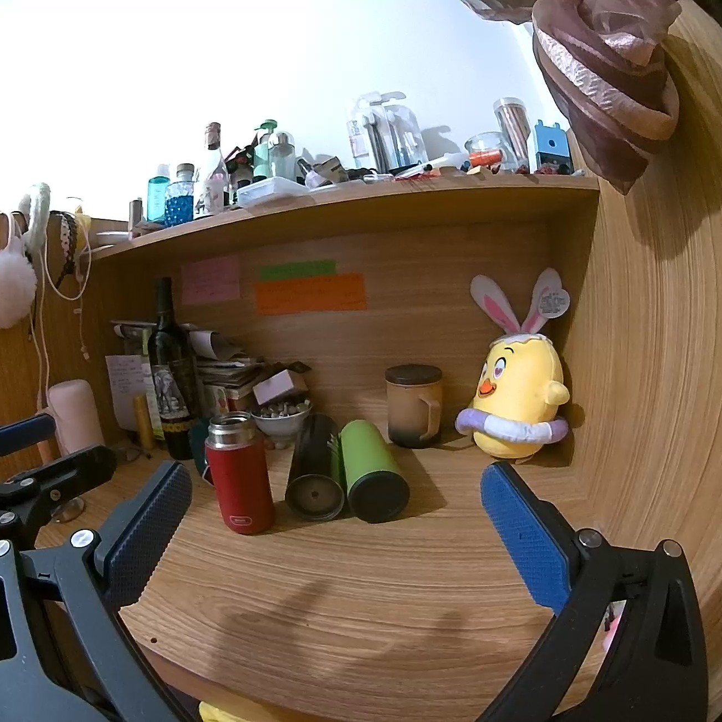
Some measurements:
Which side of the wine bottle at (170, 352), left or right, should a spoon go if it must sit between the wine bottle at (170, 352) and the green tumbler in the picture?
Answer:
Right
If the green tumbler stays put and the red cylindrical cup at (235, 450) is nudged sideways toward it, is the red cylindrical cup nudged right or left?
Answer:
Right
If the wine bottle at (170, 352) were put where the red cylindrical cup is and the red cylindrical cup where the wine bottle at (170, 352) is, would the red cylindrical cup be moving away from the camera?
Answer:
Yes
Seen through the front of a slide of this image, which side holds the wine bottle at (170, 352), right or left?
Answer:
Left
If an ultrasonic sensor beside the lens pinged both, which echo would return last: the wine bottle at (170, 352) or the red cylindrical cup?
Answer:
The wine bottle
If every pixel's x were replaced by width minus x, which side would the red cylindrical cup land on, right or left?
Answer:
Right
